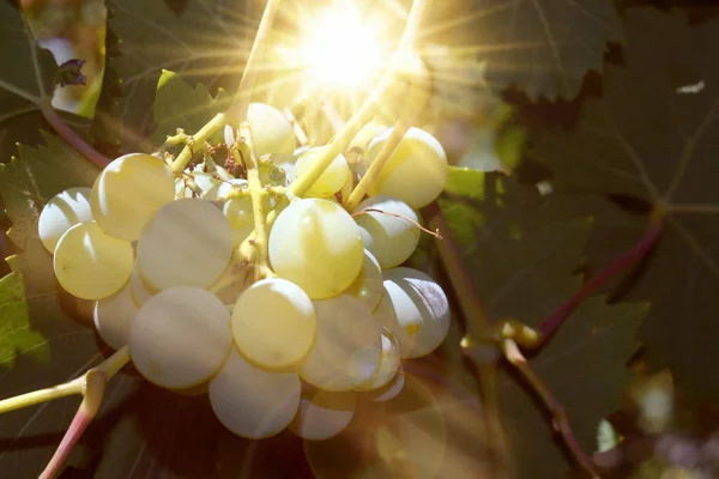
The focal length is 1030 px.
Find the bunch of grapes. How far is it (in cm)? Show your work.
Position in the image: (276, 311)
Edge pixels: (46, 247), (445, 297)
Apparent span = sqrt((445 - 46)^2 + (297 - 247)^2) = 402 px
Actual span ≈ 7.7 cm
Distance = focal length * actual span / apparent span = 1030 * 7.7 / 402 = 19.7 cm
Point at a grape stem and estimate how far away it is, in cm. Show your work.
Position in the image: (255, 202)
Edge pixels: (246, 121), (265, 277)
Apparent span = sqrt((265 - 246)^2 + (277 - 121)^2) = 157 px
Actual span ≈ 3.0 cm
Distance = focal length * actual span / apparent span = 1030 * 3.0 / 157 = 19.7 cm
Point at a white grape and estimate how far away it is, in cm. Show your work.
Position in the image: (180, 337)
Edge pixels: (142, 374), (219, 301)
Apparent span = sqrt((219 - 142)^2 + (374 - 301)^2) = 106 px
Actual span ≈ 2.0 cm
Distance = focal length * actual span / apparent span = 1030 * 2.0 / 106 = 19.4 cm
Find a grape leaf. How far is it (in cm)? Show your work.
Position in the image: (531, 291)
Edge pixels: (493, 174), (591, 449)
Apparent span = sqrt((591 - 493)^2 + (449 - 174)^2) = 292 px
Actual span ≈ 7.0 cm
Distance = focal length * actual span / apparent span = 1030 * 7.0 / 292 = 24.7 cm
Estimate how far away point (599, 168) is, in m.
0.285
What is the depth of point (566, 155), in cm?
28.2
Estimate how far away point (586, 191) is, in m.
0.285
